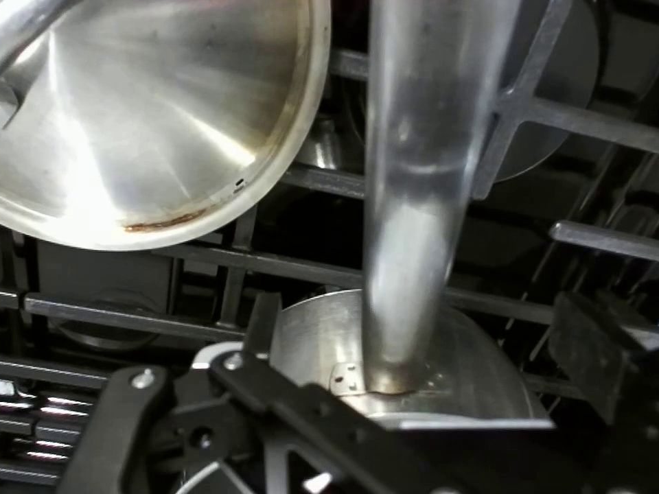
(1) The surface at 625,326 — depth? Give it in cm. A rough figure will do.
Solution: approximately 28 centimeters
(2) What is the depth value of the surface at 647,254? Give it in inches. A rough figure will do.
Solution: approximately 10 inches
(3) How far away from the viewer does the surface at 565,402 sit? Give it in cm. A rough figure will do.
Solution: approximately 33 centimeters
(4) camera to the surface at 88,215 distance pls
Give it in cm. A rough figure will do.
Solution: approximately 23 centimeters
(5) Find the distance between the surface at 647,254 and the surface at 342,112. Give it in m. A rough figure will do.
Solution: approximately 0.17 meters
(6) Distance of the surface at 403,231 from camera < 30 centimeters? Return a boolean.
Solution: true
